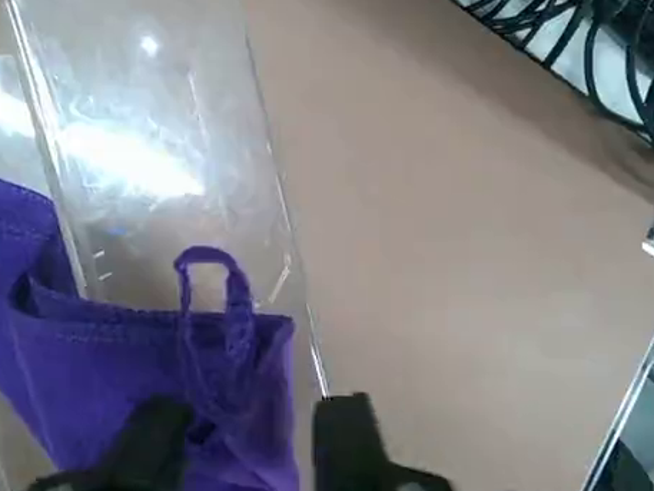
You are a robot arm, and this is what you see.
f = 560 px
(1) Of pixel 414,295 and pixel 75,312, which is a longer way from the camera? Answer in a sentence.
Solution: Ranking pixel 414,295 and pixel 75,312 by depth, the farther comes out as pixel 414,295.
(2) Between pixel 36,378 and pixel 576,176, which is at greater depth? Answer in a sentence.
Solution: For pixel 36,378 versus pixel 576,176, the deeper object is pixel 576,176.
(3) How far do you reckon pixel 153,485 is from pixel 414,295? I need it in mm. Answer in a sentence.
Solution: The real-world distance between pixel 153,485 and pixel 414,295 is approximately 301 millimetres.
